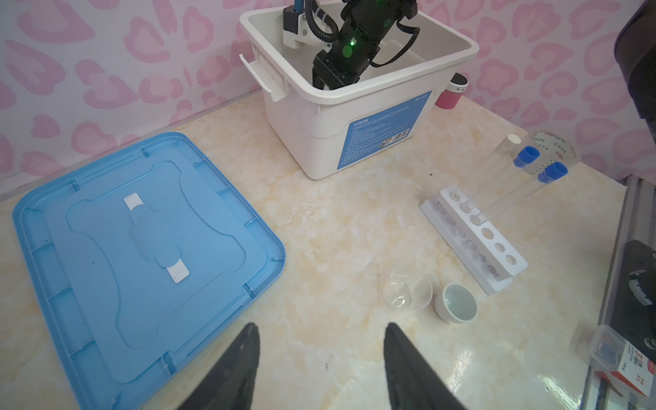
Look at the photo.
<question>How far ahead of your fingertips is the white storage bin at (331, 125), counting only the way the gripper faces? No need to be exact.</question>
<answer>Around 25 cm</answer>
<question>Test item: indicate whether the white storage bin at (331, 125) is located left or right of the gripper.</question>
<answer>Right</answer>
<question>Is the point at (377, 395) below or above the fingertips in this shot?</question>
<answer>Below</answer>
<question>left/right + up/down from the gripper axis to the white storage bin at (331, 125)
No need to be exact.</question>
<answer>2 cm to the right, 4 cm up</answer>
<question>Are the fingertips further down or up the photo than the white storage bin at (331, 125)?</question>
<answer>Down</answer>
